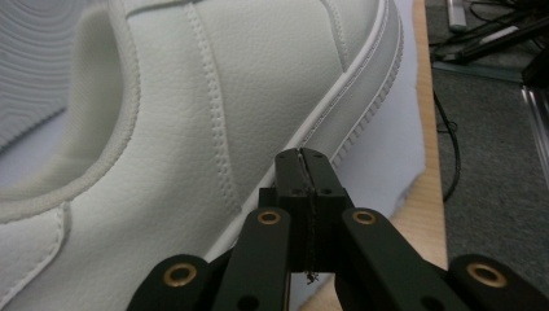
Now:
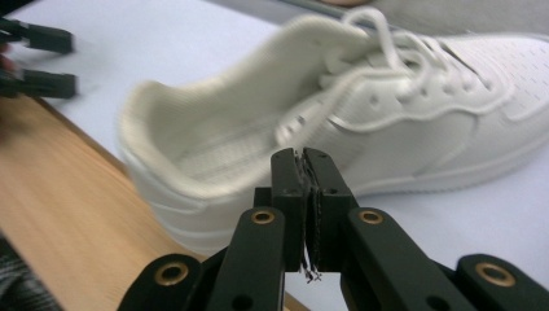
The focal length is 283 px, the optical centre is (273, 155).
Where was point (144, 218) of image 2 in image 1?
out of view
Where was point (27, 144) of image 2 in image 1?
out of view
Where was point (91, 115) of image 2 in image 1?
out of view
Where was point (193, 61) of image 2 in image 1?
out of view
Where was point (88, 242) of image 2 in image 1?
out of view
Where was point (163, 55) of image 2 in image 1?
out of view
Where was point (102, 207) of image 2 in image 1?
out of view
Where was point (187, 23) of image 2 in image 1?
out of view
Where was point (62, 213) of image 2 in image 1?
out of view
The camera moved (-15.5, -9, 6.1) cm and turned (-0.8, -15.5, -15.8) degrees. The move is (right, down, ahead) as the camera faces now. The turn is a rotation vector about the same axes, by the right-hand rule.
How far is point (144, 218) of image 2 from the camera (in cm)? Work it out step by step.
Same point in image 1: out of view, so can't triangulate
Depth by eye ≈ 21.5 cm
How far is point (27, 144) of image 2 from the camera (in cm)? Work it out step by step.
Same point in image 1: out of view, so can't triangulate
Depth by eye ≈ 27.0 cm
